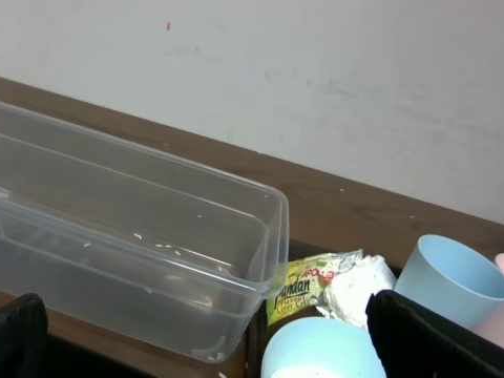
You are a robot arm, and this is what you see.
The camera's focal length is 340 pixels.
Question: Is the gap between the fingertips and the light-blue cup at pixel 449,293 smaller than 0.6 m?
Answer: yes

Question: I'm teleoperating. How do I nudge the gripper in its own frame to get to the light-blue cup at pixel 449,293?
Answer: right: 0.195 m, then down: 0.122 m, then forward: 0.137 m

